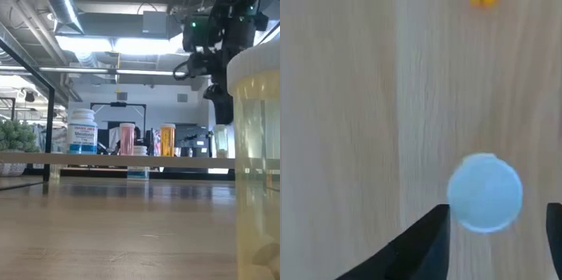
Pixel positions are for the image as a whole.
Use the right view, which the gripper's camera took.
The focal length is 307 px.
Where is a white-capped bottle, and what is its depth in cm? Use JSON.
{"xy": [485, 193], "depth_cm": 10.4}
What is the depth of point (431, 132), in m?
0.171
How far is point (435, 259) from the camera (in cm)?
8.4
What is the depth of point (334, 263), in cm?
18.6
